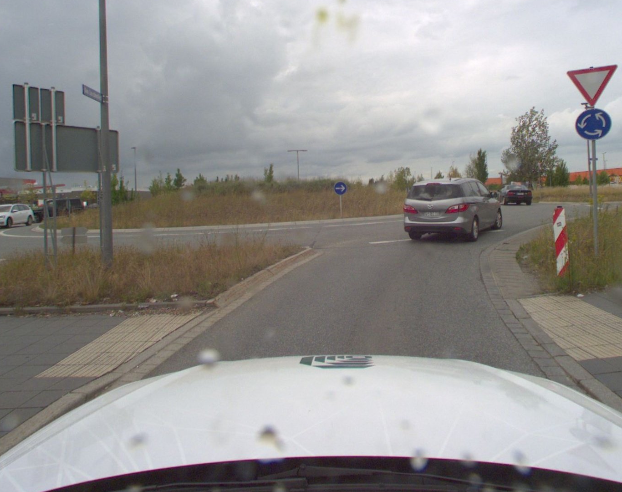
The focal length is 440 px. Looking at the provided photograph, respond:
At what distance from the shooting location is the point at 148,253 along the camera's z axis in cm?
852

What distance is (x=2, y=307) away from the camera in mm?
6179

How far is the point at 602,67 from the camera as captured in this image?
25.1 ft

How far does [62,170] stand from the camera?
851 cm

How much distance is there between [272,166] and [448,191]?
18.8 metres

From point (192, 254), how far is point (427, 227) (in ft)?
18.1

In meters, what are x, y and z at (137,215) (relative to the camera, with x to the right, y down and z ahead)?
(-8.69, -1.58, 22.62)

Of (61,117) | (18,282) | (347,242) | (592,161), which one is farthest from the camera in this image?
(592,161)

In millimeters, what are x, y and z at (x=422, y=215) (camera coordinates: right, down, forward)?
(2764, -767, 10836)

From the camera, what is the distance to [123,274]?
6767mm

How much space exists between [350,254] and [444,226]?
2.47 meters

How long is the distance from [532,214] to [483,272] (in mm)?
12419

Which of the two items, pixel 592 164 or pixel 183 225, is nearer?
pixel 183 225

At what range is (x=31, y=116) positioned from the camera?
8023 mm

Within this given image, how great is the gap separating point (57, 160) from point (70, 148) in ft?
1.13

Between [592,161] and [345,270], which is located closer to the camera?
[345,270]

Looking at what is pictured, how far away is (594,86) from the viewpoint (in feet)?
25.5

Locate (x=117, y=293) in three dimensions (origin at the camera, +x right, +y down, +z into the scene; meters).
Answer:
(-2.74, 0.63, 6.54)

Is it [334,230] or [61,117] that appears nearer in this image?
[61,117]

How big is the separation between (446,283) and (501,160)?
54383 millimetres

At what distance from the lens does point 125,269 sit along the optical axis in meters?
7.52

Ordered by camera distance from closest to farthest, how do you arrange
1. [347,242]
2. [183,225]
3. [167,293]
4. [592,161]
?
[167,293] < [347,242] < [183,225] < [592,161]

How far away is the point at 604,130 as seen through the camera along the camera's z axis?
7.80 metres
